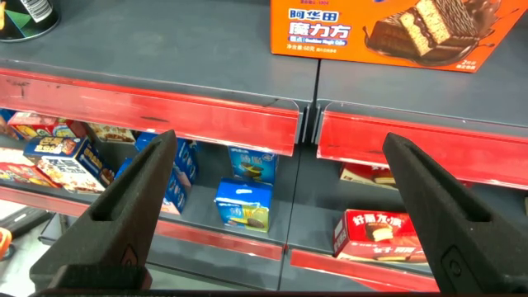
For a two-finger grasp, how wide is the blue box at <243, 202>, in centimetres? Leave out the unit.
9.8
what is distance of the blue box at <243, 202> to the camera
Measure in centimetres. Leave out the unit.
47.6
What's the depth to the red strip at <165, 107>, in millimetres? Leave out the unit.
239
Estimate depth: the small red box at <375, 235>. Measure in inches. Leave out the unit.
17.8
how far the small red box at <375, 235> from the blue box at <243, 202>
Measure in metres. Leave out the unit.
0.231
